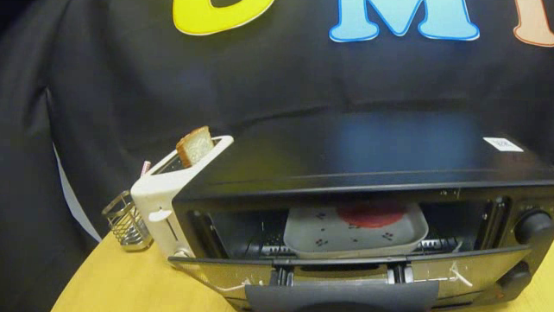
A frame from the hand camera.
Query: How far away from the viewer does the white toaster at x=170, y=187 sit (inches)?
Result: 12.8
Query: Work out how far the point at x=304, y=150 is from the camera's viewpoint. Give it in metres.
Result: 0.248
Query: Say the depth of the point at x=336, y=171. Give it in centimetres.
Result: 19.4
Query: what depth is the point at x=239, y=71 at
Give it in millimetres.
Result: 677
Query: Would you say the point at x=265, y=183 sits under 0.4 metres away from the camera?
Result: Yes.
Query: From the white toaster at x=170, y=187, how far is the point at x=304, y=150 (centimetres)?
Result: 17.6
